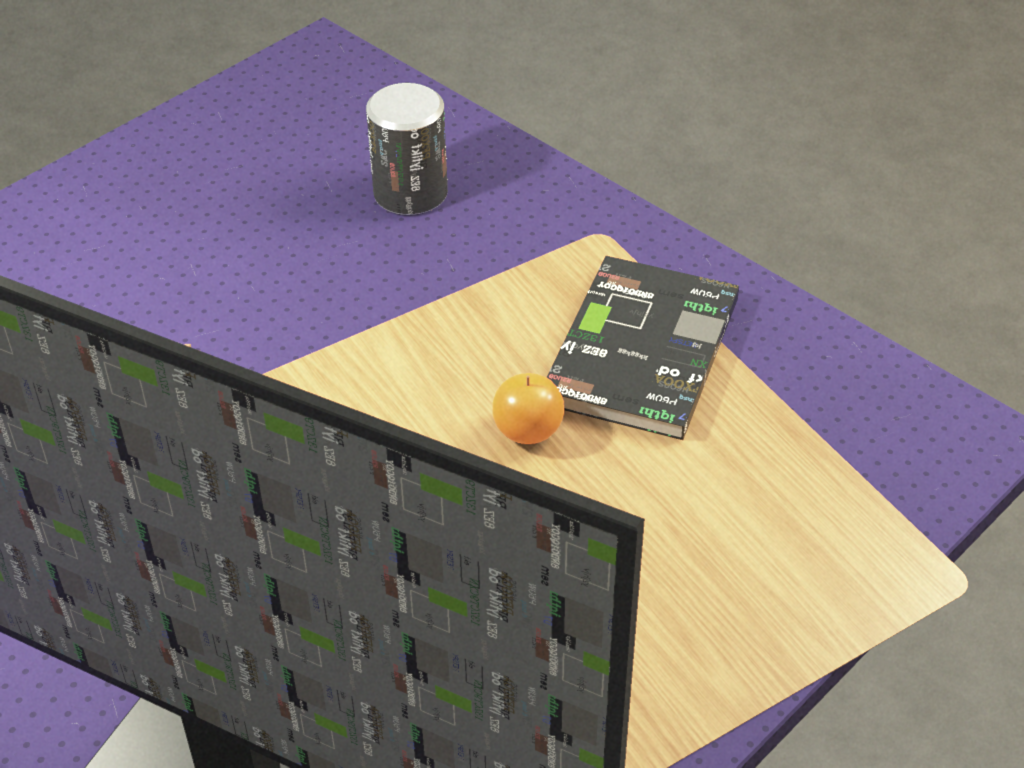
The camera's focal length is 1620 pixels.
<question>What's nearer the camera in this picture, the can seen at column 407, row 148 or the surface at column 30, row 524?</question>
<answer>The surface at column 30, row 524.</answer>
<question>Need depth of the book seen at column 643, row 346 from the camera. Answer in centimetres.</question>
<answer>Approx. 143 centimetres.</answer>
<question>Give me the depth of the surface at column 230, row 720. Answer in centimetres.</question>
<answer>Approx. 102 centimetres.</answer>
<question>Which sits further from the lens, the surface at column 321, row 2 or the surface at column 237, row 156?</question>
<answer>The surface at column 321, row 2.</answer>
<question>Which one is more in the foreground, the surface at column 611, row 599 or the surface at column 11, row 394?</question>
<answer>The surface at column 611, row 599.</answer>
